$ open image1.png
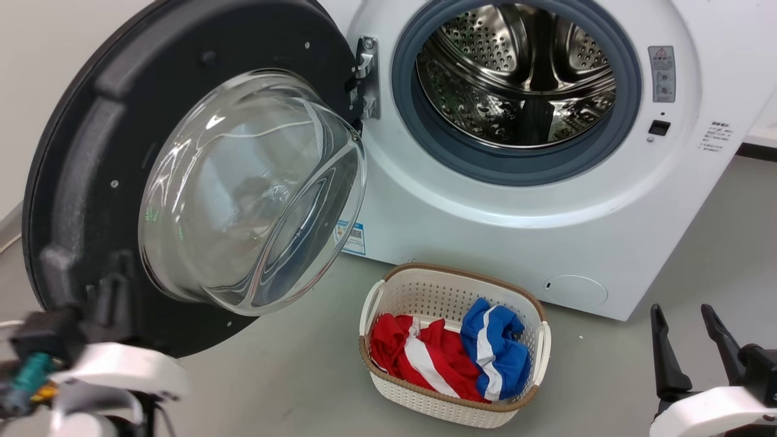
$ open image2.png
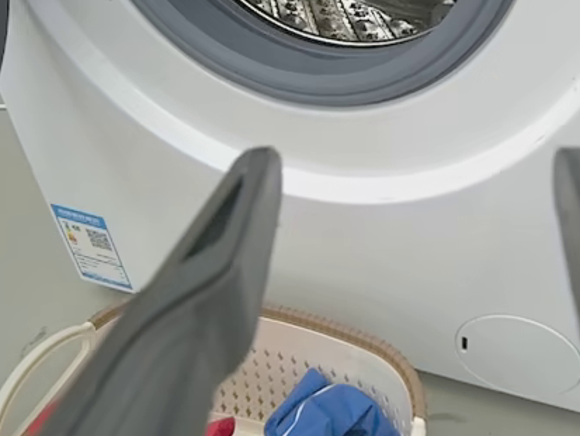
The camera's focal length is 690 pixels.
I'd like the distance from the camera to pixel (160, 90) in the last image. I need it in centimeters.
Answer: 60.5 cm or so.
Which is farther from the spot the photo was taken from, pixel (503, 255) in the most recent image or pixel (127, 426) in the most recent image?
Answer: That's pixel (503, 255) in the most recent image.
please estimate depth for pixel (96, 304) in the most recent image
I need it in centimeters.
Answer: Pixel (96, 304) in the most recent image sits about 84.8 cm away.
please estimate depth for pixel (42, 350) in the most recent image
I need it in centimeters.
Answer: About 58.8 cm from the camera.
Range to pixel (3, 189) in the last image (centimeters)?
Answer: About 105.2 cm.
